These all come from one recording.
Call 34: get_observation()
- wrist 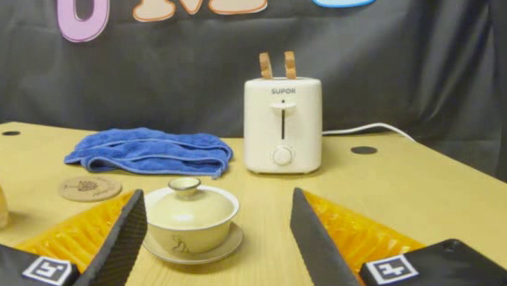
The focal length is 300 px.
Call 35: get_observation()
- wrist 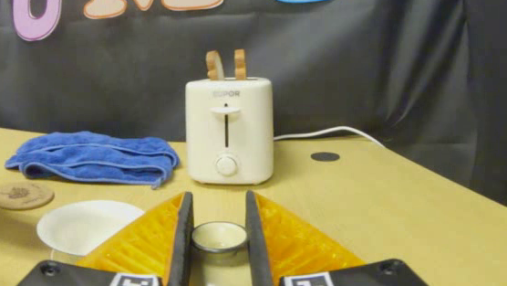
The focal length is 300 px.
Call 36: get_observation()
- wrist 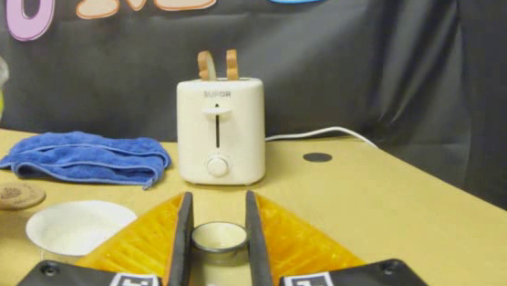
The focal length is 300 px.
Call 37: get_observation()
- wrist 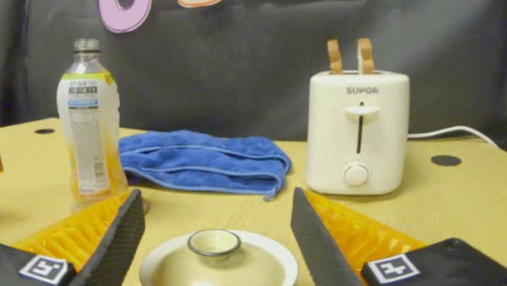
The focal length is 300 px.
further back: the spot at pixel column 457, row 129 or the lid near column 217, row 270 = the spot at pixel column 457, row 129
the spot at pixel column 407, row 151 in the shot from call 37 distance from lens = 0.580 m
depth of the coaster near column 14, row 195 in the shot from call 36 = 0.329 m
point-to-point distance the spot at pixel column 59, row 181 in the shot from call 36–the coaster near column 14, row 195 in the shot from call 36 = 0.098 m
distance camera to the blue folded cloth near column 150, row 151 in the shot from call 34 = 0.540 m
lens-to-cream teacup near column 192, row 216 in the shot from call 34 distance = 0.248 m
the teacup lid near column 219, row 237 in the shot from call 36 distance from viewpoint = 0.134 m
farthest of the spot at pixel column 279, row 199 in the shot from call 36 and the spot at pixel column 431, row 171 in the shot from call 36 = the spot at pixel column 431, row 171 in the shot from call 36
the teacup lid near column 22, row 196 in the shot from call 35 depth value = 0.333 m
